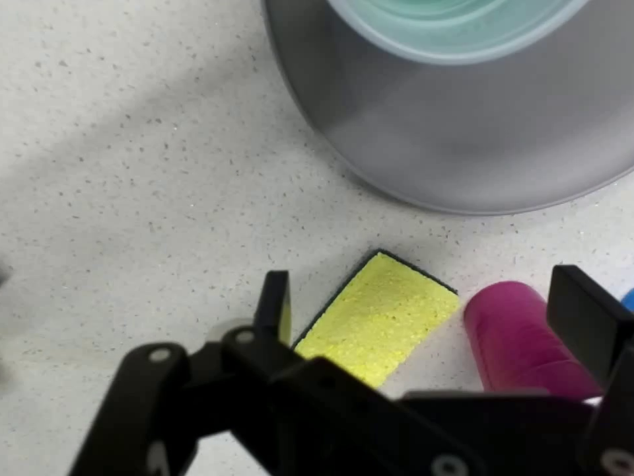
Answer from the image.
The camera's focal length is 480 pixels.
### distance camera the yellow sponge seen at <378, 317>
Roughly 0.323 m from the viewpoint.

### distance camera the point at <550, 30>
Roughly 0.133 m from the viewpoint.

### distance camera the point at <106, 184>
Roughly 0.281 m from the viewpoint.

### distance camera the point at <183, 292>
Roughly 0.324 m from the viewpoint.

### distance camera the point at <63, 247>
Roughly 0.301 m from the viewpoint.

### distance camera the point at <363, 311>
Roughly 0.319 m from the viewpoint.

